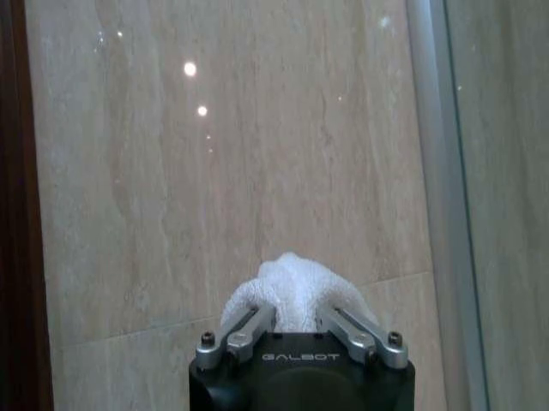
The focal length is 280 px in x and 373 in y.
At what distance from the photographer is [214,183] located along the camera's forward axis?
1.090 ft

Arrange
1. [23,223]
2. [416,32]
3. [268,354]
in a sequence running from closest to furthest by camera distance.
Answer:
[268,354]
[23,223]
[416,32]

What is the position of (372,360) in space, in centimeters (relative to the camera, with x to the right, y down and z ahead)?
(4.1, 4.8, 12.0)

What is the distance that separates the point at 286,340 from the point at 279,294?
3.4 cm

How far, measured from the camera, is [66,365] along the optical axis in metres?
0.299

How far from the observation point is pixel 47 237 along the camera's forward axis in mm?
302

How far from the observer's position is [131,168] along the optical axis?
0.319 meters

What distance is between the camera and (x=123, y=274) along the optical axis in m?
0.312

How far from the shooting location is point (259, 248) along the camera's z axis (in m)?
0.337

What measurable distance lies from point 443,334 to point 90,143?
0.463 m

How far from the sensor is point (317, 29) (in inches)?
14.22

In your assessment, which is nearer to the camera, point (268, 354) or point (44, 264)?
point (268, 354)

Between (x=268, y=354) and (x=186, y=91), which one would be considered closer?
(x=268, y=354)

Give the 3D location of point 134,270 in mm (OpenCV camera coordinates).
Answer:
(-162, 50, 314)

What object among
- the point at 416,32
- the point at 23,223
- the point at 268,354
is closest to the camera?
the point at 268,354

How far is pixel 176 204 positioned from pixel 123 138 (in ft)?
0.267

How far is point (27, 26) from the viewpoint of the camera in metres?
0.308

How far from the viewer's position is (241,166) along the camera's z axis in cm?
33.8

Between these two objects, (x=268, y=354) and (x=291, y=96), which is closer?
(x=268, y=354)

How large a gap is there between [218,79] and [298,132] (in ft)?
0.355

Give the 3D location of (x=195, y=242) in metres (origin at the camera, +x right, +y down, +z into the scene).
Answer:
(-0.097, 0.028, 0.326)

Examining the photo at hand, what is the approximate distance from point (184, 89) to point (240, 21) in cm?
9.5

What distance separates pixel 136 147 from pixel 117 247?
0.088 metres
